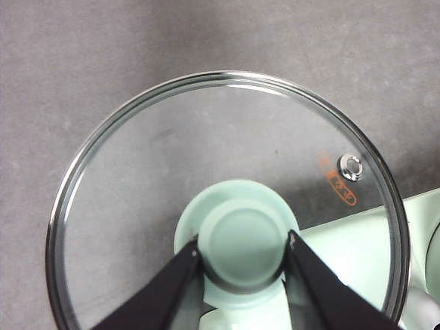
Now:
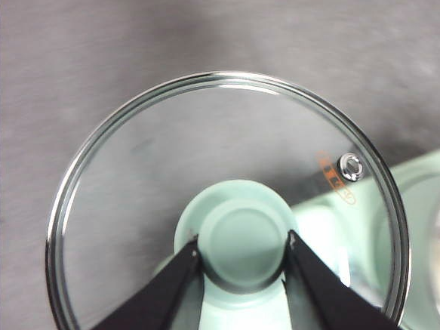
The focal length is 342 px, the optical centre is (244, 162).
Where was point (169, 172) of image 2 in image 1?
[220, 175]
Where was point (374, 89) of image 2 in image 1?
[426, 104]
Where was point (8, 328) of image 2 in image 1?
hidden
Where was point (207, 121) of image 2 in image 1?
[260, 127]
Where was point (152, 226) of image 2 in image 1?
hidden
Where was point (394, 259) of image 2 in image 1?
moved
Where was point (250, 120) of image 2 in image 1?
[301, 128]
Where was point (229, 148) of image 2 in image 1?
[279, 155]
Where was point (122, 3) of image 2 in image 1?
[182, 6]
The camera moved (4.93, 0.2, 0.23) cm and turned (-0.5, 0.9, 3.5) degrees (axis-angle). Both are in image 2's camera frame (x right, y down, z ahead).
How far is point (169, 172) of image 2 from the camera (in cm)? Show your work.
Same point in image 1: (220, 175)
Lens distortion: small
Without the rotation = (220, 175) rotated by (0.5, -0.9, -3.5) degrees = (215, 174)
Disparity in x = 215 - 169 = 46 px
Pixels from centre = 215 - 244 = -29 px
Depth = (focal length · move right - pixels from centre · move ahead) / disparity = (342 · 4.93 - (-29) · 0.23) / 46 = (1686.06 - (-6.67)) / 46 = 1692.73 / 46 = 36.8 cm
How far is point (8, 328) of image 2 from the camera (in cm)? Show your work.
Same point in image 1: hidden, so can't triangulate
Estimated depth ≈ 32.2 cm
